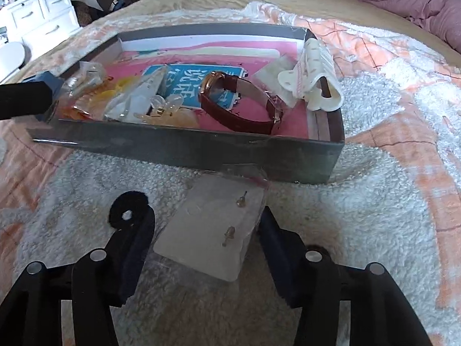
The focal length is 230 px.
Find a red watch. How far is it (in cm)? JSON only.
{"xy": [217, 80], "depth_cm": 18.9}
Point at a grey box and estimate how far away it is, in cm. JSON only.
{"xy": [287, 159], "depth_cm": 12.7}
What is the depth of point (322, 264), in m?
0.067
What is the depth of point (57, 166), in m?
0.176
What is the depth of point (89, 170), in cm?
16.8
